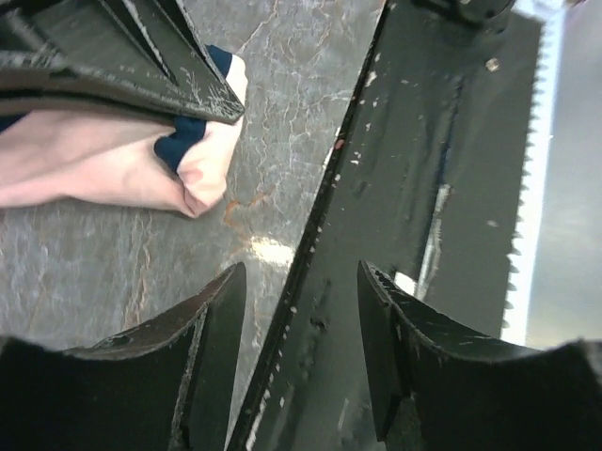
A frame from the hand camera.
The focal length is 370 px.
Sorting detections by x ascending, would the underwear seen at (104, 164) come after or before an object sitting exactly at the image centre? before
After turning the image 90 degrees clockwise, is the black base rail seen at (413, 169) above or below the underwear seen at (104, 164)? below
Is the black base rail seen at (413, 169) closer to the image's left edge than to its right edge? no
